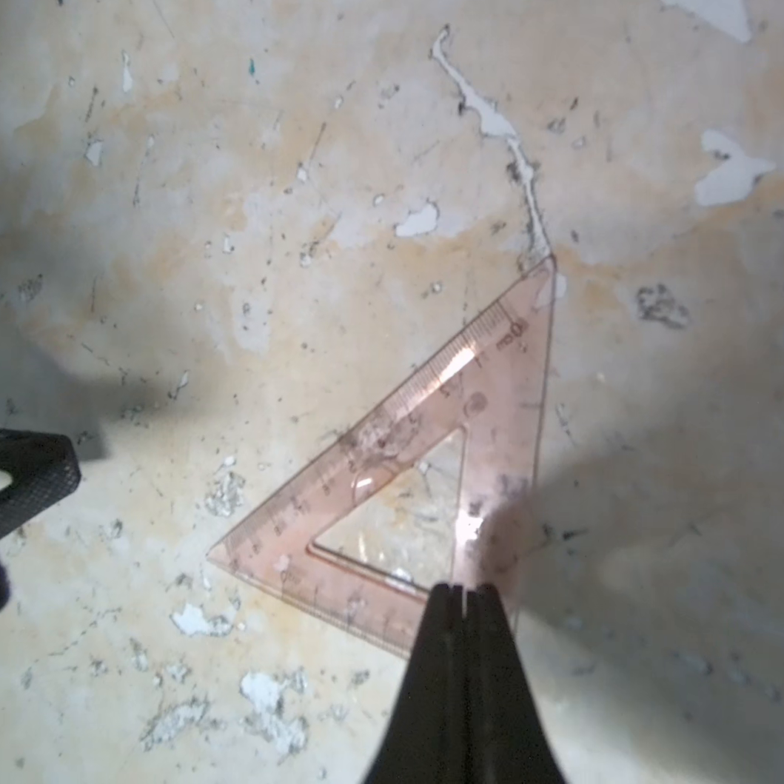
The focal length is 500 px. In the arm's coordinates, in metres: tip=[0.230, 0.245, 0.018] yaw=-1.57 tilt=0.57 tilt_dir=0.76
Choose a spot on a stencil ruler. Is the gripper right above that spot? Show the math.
Stencil ruler: at (479, 387)
Going straight down, the gripper lands at: (487, 575)
Offset right in the picture ≈ -0.002 m
Offset up in the picture ≈ 0.039 m
Picture right, in the arm's axes = (cos(yaw), sin(yaw)) = (cos(-1.57), sin(-1.57)) = (0.001, -1.000)
Picture up, in the arm's axes = (-sin(yaw), cos(yaw)) = (1.000, 0.001)
Move = offset right · picture right + offset up · picture up = -0.002 · (0.001, -1.000) + 0.039 · (1.000, 0.001) = (0.039, 0.002) m
New position = tip + move = (0.230, 0.245) + (0.039, 0.002) = (0.269, 0.247) m
Distance to move = √(0.039² + 0.002²) = 0.039 m
Lined up (within 0.02 m)? 0.039 ≥ 0.02, so no
